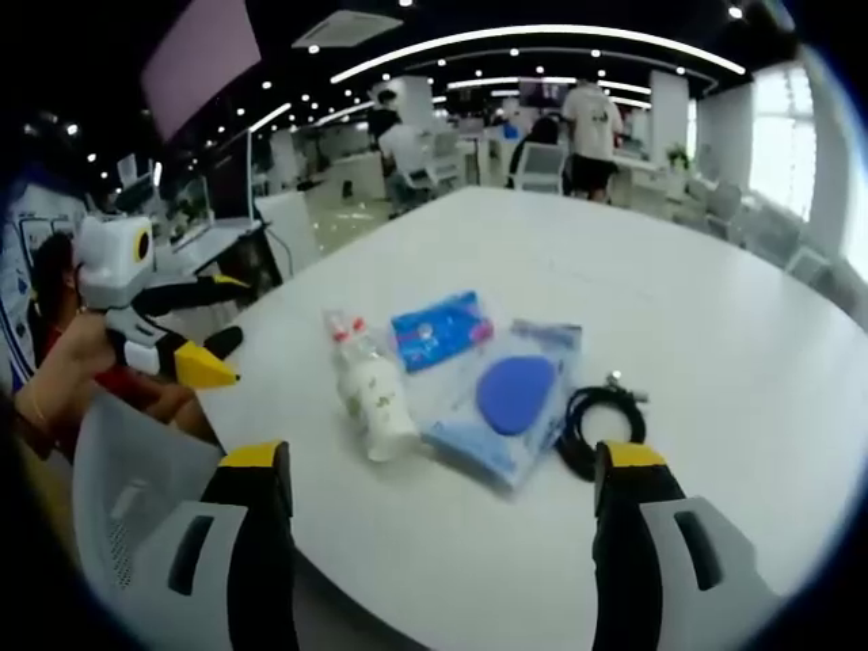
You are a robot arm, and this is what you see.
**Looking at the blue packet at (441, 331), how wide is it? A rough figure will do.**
I'd say 7 centimeters.

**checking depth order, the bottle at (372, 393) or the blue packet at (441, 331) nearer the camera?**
I'd say the bottle.

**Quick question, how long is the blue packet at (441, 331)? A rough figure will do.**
Estimated 12 centimeters.

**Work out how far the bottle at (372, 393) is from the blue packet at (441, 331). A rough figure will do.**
About 15 centimeters, straight-line.

